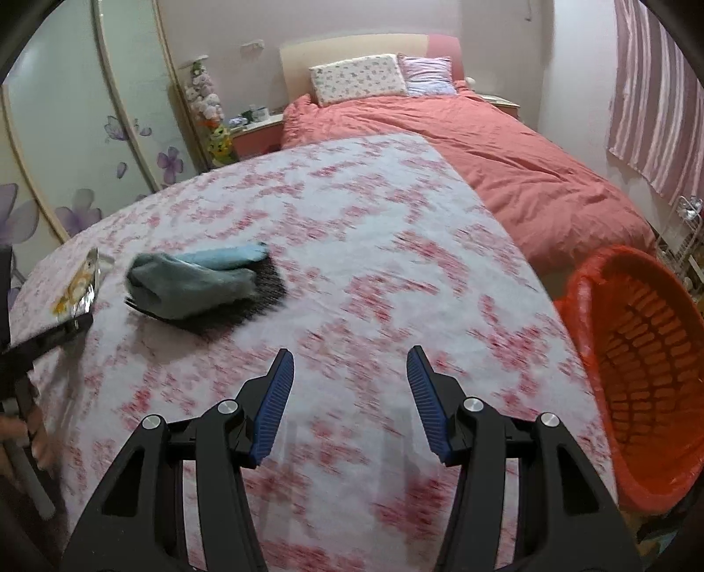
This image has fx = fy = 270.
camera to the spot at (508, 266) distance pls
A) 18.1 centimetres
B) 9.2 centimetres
A)
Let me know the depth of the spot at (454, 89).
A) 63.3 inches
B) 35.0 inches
A)
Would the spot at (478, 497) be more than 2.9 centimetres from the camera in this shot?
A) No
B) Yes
B)
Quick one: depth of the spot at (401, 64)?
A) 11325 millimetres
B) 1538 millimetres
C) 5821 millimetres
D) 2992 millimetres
B)
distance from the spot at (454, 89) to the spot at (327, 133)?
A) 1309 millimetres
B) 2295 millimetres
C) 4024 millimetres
A)
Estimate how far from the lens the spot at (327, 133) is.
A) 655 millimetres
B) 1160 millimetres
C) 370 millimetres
B)
